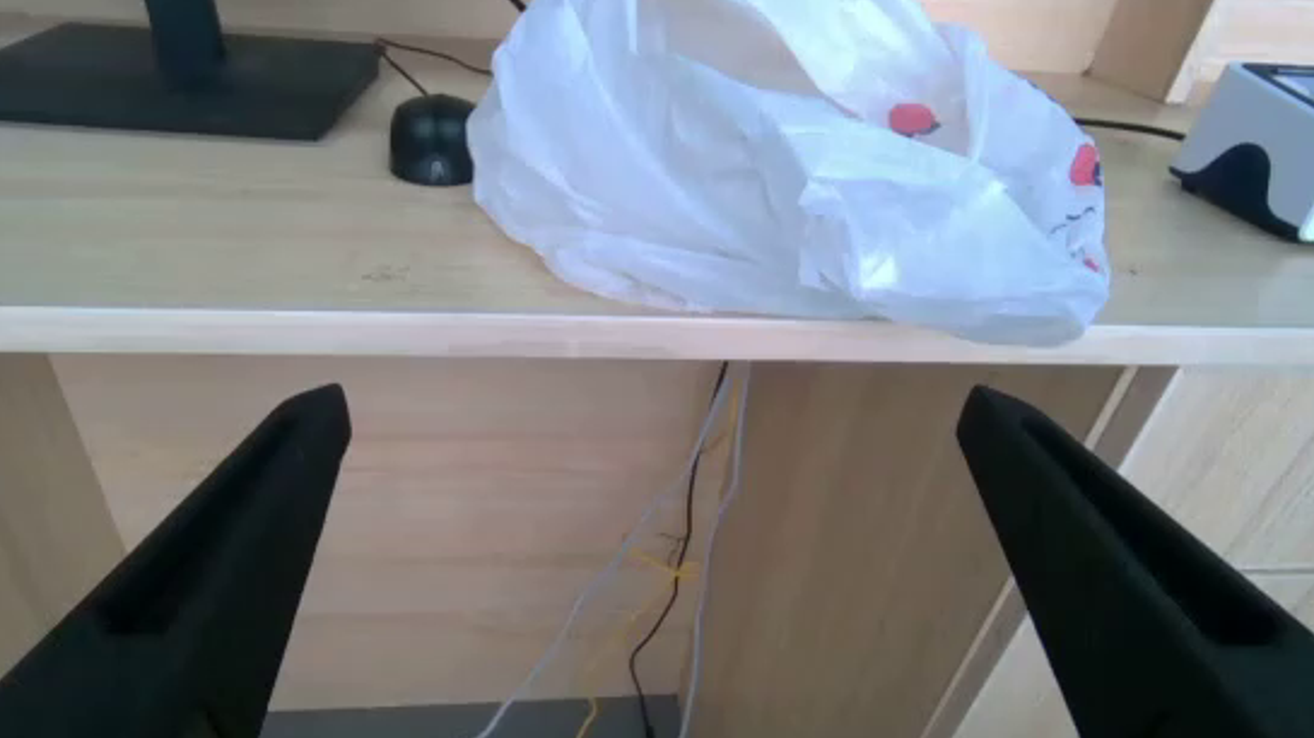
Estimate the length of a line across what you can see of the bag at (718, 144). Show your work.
True size ≈ 28.4 cm
Edge pixels: (471, 120), (1102, 183)
Size in pixels = sqrt((1102 - 471)^2 + (183 - 120)^2) = 634 px
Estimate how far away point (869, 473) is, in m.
0.571
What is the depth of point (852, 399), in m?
0.588
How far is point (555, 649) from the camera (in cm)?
106.6
